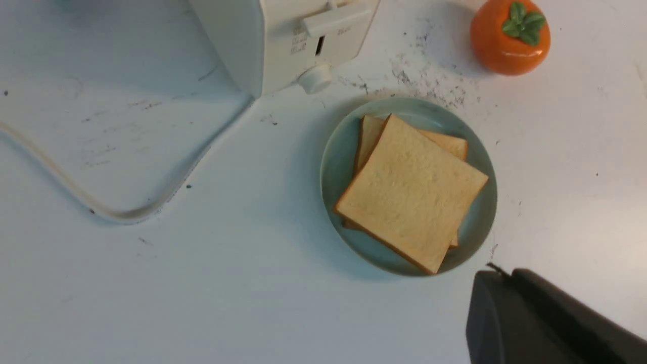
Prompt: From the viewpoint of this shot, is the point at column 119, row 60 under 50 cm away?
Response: yes

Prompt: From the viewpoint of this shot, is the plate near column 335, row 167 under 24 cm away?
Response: no

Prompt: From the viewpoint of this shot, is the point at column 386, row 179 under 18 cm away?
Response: no

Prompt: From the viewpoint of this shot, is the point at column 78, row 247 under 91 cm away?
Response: yes

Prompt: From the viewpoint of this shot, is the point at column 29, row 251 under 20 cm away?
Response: no

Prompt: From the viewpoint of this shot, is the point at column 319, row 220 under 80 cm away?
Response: yes

